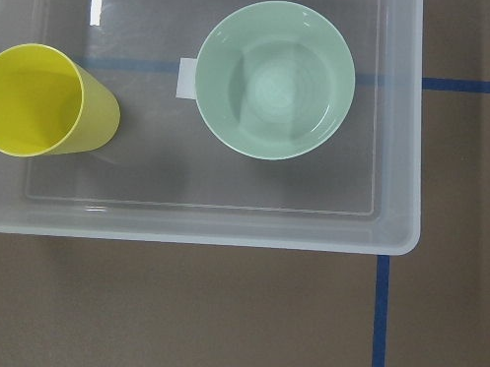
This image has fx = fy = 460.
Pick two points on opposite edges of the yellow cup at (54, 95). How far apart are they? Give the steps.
Physical size ≈ 7.2 cm
Opposite edges: (54, 48), (54, 153)
Apparent size = 153 − 48 = 105 px
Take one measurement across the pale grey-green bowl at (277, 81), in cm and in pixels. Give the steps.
Physical size ≈ 12.1 cm
Opposite edges: (217, 137), (331, 23)
Apparent size = √((331 − 217)² + (137 − 23)²) = 161 px
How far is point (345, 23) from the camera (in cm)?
39.1
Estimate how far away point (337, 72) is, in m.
0.371
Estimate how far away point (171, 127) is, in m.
0.388
